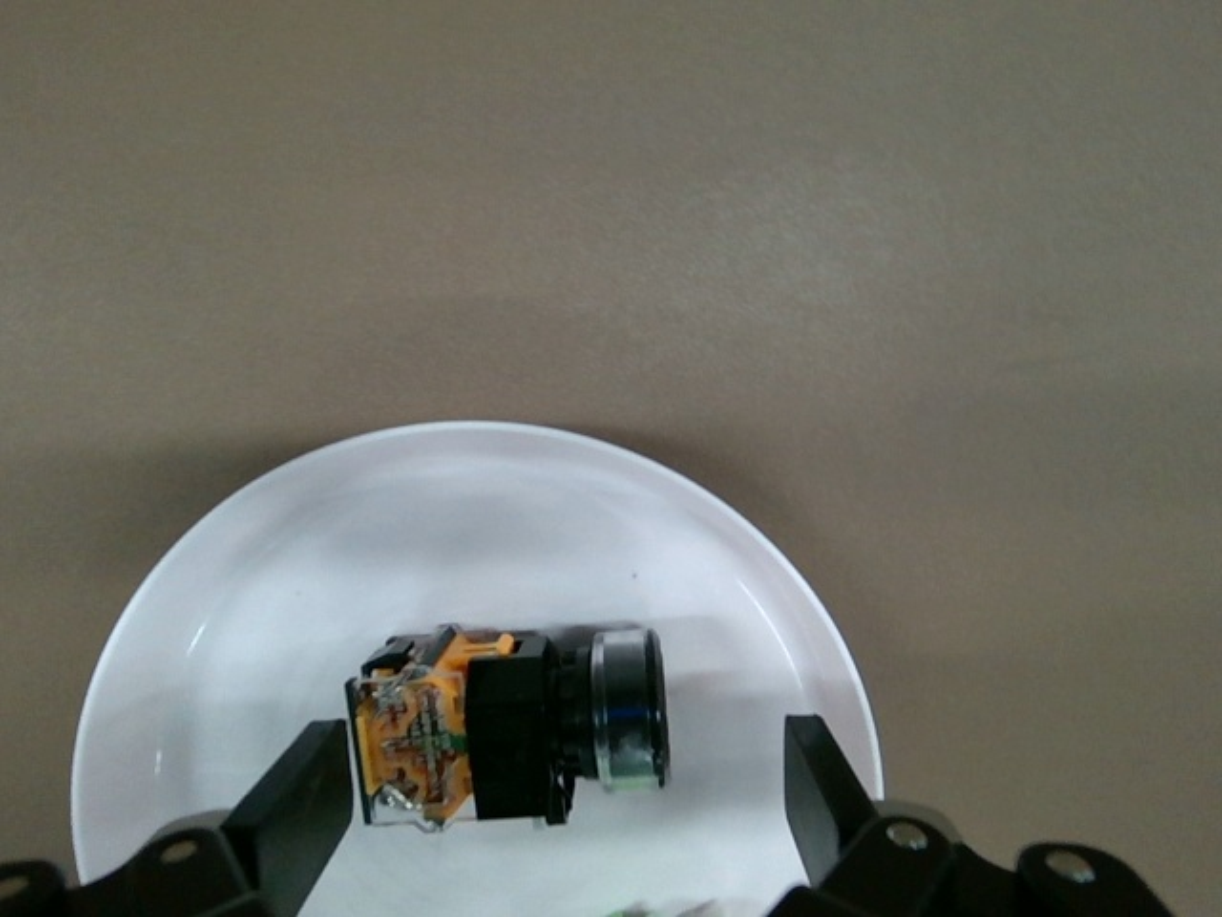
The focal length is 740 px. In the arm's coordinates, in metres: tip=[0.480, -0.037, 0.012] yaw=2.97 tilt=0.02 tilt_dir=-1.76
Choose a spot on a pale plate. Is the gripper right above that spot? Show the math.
Pale plate: at (210, 631)
Spot straight below the gripper: (566, 730)
Error right in the picture ≈ -0.085 m
Error up in the picture ≈ 0.019 m
Picture right, in the arm's axes = (cos(yaw), sin(yaw)) = (cos(2.97), sin(2.97)) = (-0.985, 0.171)
Picture up, in the arm's axes = (-sin(yaw), cos(yaw)) = (-0.171, -0.985)
Move = error right × picture right + error up × picture up = -0.085 × (-0.985, 0.171) + 0.019 × (-0.171, -0.985) = (0.080, -0.033) m
Goal = tip + move = (0.480, -0.037) + (0.080, -0.033) = (0.560, -0.070) m
Distance to move = √(0.080² + (-0.033)²) = 0.087 m
Lined up (within 0.02 m)? 0.087 ≥ 0.02, so no
